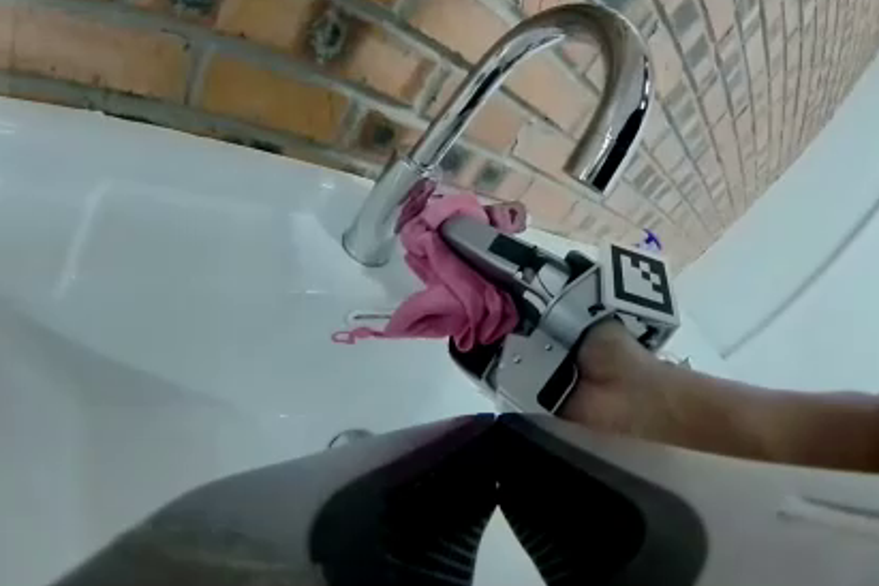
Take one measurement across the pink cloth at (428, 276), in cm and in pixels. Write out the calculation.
Physical size: about 11.2 cm
Edges: (425, 337), (433, 200)
Size in pixels = sqrt((433 - 425)^2 + (337 - 200)^2) = 137 px
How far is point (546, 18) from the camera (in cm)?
16.3
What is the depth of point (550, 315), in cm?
20.6
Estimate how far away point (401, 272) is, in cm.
31.4
